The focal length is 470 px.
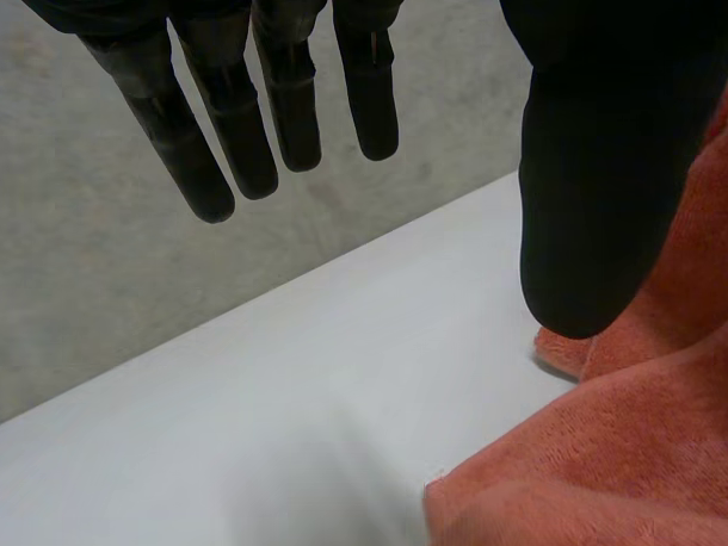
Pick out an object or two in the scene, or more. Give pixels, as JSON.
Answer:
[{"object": "towel", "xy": [618, 461]}]

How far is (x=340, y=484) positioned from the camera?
315 mm

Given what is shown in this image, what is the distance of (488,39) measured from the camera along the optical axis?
0.800m

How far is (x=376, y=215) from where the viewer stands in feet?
2.563

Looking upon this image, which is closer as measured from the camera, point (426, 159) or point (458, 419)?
point (458, 419)

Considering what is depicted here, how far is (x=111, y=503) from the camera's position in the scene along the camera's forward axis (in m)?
0.377

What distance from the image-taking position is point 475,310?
1.515 ft

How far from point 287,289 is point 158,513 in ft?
1.291

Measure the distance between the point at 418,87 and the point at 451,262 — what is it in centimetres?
34.3

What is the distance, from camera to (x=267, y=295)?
714mm

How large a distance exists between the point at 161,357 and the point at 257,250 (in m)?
0.202

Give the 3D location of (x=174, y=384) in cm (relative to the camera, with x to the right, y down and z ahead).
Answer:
(-21.7, 12.8, 53.8)

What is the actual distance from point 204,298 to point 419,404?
0.441 m

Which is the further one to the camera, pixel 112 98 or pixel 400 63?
pixel 400 63

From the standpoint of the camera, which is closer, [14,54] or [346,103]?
[14,54]

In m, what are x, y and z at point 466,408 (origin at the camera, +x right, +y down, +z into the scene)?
(0.075, 0.099, 0.341)

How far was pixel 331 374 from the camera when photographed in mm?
444

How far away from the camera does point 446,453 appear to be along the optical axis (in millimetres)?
308
